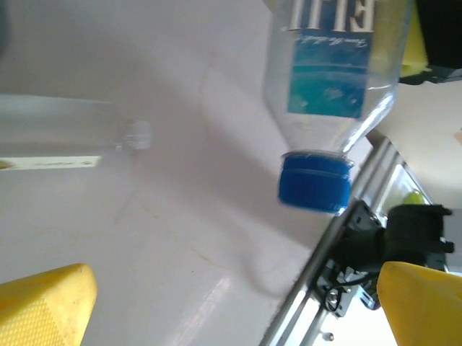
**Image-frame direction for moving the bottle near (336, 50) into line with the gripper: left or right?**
Left

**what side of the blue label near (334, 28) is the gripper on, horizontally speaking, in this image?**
Left

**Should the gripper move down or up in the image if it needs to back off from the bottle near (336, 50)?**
Down

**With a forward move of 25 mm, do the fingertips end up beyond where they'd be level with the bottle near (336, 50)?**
No

